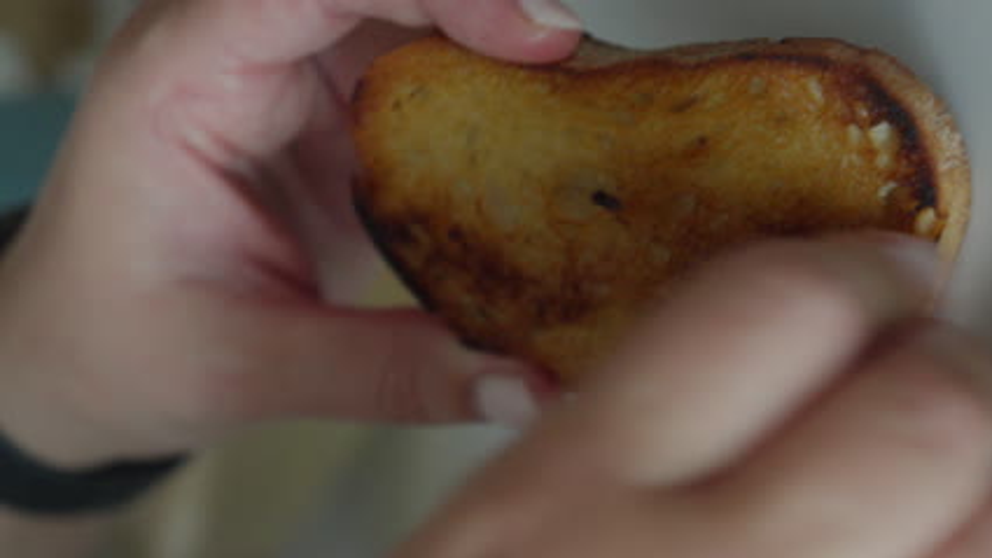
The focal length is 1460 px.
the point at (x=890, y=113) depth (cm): 24
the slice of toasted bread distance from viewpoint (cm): 26
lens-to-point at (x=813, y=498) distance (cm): 18
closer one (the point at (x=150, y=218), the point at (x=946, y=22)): point at (x=946, y=22)
